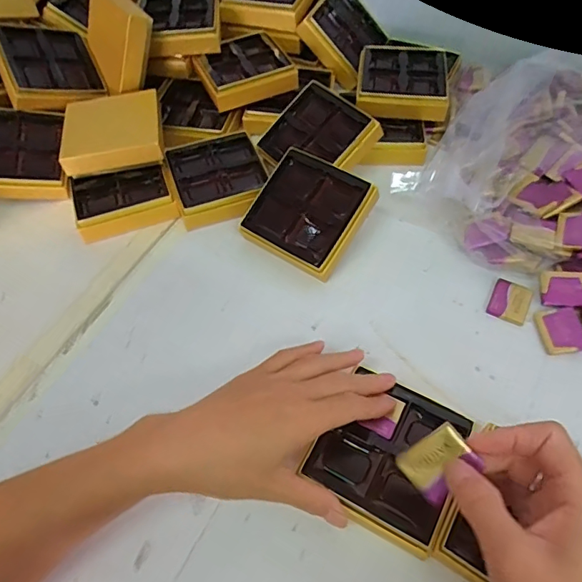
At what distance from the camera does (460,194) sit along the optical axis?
17.18 inches

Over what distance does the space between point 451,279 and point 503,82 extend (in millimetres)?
204

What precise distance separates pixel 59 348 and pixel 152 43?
364mm

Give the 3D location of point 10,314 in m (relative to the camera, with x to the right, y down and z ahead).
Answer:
(-0.254, 0.022, 0.440)

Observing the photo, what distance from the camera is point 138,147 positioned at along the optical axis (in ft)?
1.608

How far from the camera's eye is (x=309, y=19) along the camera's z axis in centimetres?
58.7

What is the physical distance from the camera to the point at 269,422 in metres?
0.292

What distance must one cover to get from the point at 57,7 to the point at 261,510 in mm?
667

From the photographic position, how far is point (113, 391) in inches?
15.66

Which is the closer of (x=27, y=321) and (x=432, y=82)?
(x=27, y=321)

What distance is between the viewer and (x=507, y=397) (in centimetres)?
38.5

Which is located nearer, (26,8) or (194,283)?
(194,283)

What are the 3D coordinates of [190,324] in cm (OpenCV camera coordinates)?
(-8.9, 3.0, 43.0)

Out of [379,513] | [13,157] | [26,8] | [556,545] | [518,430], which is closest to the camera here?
[556,545]

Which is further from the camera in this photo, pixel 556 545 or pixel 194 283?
pixel 194 283

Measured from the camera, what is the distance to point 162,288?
45.4 centimetres

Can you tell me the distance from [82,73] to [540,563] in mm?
634

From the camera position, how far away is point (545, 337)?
408 mm

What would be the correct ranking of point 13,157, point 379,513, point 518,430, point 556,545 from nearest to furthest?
point 556,545 < point 518,430 < point 379,513 < point 13,157

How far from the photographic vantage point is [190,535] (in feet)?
1.088

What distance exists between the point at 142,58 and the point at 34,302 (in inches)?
11.50

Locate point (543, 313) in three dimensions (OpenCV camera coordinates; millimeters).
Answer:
(218, 19, 420)

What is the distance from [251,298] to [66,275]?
18.2 cm
